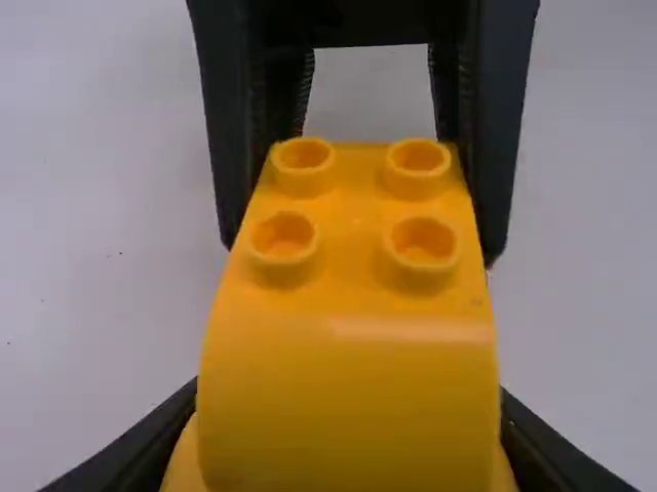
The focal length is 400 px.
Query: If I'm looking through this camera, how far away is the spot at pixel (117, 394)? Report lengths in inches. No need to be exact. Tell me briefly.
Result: The depth of the spot at pixel (117, 394) is 4 in.
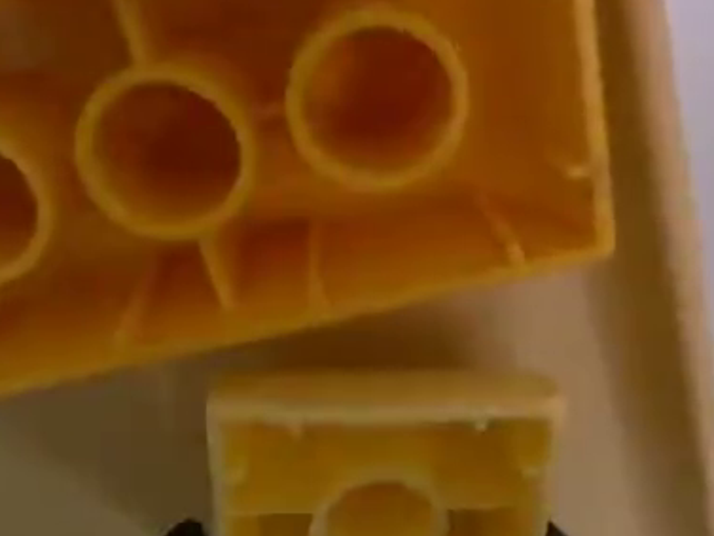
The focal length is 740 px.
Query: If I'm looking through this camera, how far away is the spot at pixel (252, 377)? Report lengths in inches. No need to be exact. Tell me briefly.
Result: The depth of the spot at pixel (252, 377) is 3 in.
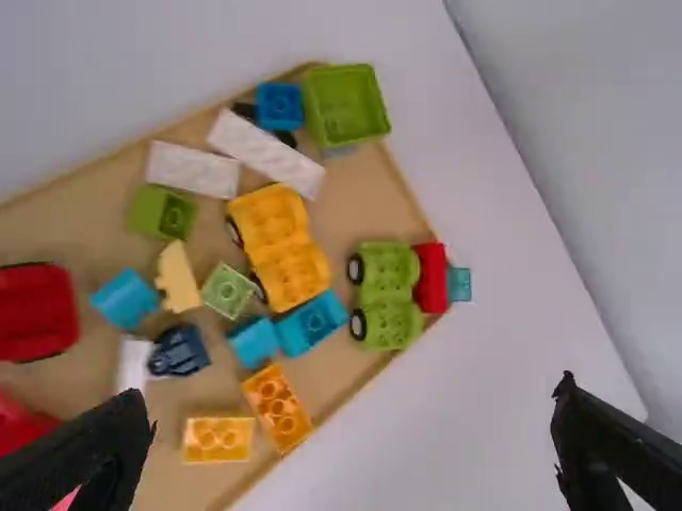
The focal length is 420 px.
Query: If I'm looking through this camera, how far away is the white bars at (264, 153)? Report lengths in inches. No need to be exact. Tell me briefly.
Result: The depth of the white bars at (264, 153) is 13 in.
